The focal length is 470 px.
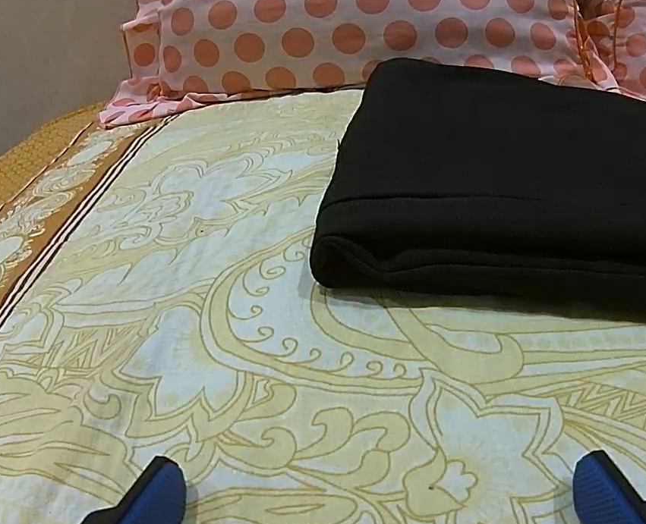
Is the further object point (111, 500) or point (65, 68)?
point (65, 68)

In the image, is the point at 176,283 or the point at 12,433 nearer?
the point at 12,433

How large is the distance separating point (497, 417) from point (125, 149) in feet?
1.098

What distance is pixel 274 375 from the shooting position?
0.141 meters

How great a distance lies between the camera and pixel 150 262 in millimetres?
204

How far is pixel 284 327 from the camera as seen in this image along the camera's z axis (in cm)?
15.8

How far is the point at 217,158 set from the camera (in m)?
0.292

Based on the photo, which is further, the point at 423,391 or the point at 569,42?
the point at 569,42

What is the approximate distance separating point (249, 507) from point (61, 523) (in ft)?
0.193

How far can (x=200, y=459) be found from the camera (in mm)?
119

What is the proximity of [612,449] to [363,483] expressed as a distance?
7.2cm

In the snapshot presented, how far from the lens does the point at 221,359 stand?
0.149 meters

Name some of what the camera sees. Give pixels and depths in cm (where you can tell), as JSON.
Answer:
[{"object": "black pants", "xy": [580, 202]}, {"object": "yellow patterned bedsheet", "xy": [307, 414], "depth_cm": 12.8}]

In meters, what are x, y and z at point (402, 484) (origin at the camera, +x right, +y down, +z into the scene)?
(0.019, 0.056, 0.107)

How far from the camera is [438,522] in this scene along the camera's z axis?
0.319ft

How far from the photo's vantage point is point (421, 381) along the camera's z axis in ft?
0.439

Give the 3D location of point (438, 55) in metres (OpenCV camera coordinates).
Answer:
(0.095, -0.186, 0.378)

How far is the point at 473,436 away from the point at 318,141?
221 millimetres
